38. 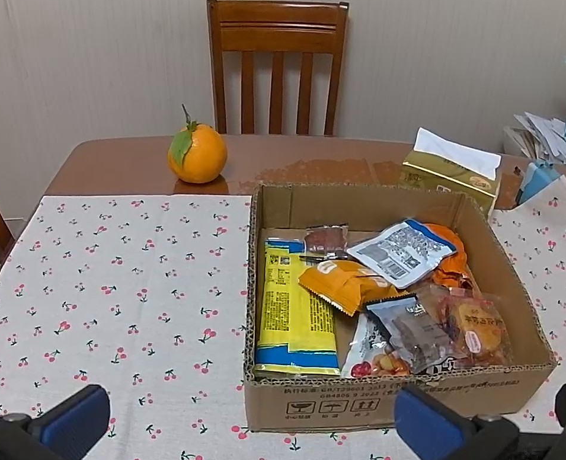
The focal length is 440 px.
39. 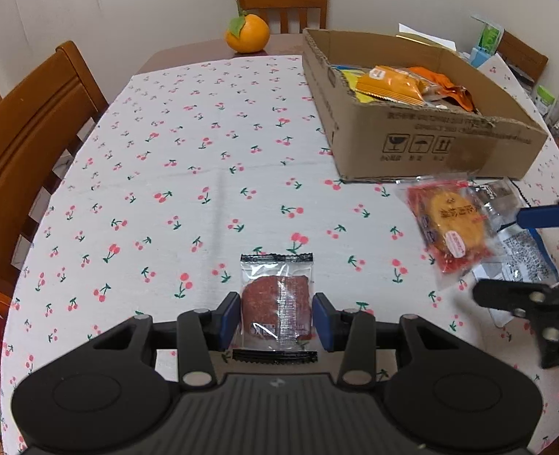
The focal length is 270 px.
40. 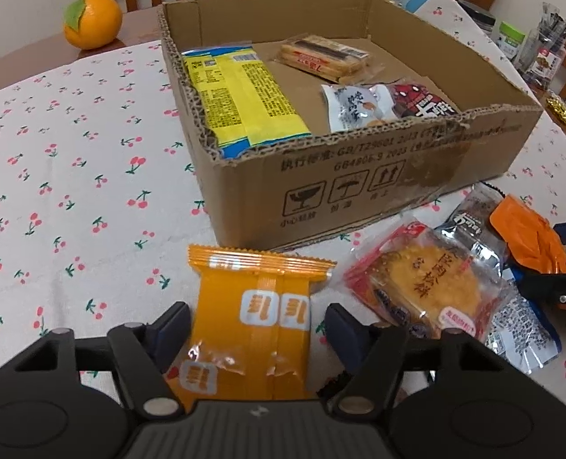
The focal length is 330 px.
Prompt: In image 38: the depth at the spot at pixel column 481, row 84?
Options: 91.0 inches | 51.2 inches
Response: 51.2 inches

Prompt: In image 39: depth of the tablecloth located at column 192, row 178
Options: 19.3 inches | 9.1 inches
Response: 9.1 inches

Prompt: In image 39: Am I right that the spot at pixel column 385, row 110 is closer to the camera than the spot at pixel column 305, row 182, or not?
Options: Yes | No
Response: Yes

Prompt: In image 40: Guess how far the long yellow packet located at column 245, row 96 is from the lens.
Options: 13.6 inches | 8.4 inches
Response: 8.4 inches

